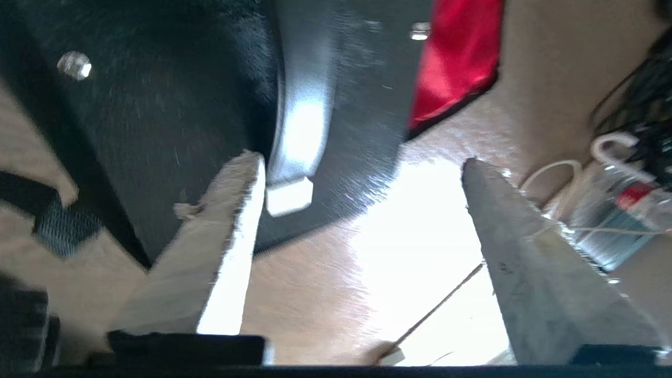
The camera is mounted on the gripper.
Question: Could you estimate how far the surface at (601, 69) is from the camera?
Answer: About 21.9 in from the camera.

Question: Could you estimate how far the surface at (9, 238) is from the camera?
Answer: About 11.7 in from the camera.

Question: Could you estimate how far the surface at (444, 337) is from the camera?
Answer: About 39.4 in from the camera.

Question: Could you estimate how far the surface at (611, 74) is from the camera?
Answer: About 22.7 in from the camera.

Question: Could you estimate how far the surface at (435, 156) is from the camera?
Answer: About 19.4 in from the camera.

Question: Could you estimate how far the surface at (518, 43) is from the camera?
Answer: About 17.2 in from the camera.

